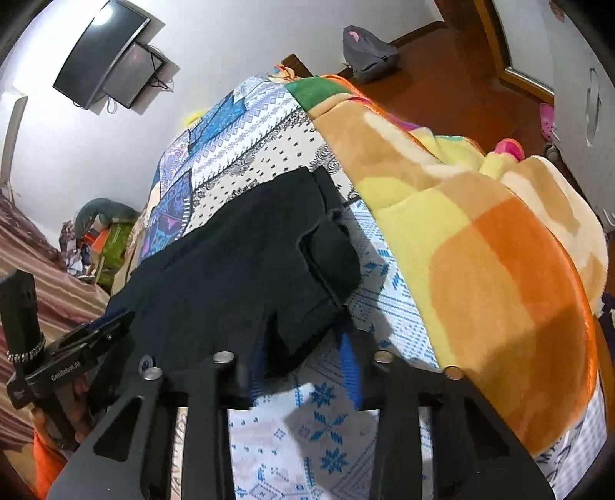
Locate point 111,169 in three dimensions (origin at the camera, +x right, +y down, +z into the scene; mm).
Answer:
(-1440, -659, 1298)

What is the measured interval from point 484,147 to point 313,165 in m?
0.850

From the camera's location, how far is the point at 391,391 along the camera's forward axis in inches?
2.40

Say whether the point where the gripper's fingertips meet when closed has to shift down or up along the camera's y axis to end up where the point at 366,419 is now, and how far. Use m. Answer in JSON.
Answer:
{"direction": "down", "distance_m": 0.041}

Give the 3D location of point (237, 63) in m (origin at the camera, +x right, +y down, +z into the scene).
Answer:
(-0.399, -1.224, 1.106)

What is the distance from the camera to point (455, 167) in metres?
0.130

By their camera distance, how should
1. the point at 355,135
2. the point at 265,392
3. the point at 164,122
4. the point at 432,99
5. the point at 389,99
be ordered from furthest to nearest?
the point at 164,122 > the point at 389,99 > the point at 432,99 > the point at 355,135 > the point at 265,392

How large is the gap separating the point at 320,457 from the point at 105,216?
2062 millimetres

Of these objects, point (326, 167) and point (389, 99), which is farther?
point (389, 99)

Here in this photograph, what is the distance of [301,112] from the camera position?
0.962ft

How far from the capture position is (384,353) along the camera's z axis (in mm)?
79

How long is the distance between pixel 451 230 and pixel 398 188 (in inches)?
2.53

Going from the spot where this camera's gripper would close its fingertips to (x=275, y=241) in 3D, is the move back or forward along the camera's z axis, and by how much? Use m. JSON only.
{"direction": "forward", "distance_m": 0.030}

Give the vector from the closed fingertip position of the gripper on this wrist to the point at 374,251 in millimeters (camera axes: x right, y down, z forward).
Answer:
(43, -39, 8)

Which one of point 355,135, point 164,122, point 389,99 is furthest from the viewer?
point 164,122

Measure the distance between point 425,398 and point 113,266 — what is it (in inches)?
78.14

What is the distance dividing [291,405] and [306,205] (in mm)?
138

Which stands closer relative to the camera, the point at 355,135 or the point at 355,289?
the point at 355,289

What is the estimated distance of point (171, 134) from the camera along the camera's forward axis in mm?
1317

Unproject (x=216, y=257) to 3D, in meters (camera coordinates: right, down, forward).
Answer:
(-0.062, 0.001, 0.166)

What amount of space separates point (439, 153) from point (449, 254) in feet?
0.412

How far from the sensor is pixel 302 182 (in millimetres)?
200

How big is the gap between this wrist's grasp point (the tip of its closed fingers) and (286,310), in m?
0.015

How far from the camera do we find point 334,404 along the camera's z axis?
4.02 inches

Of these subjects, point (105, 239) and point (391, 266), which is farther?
point (105, 239)

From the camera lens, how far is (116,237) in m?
1.445

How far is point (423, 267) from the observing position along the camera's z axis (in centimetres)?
11.3
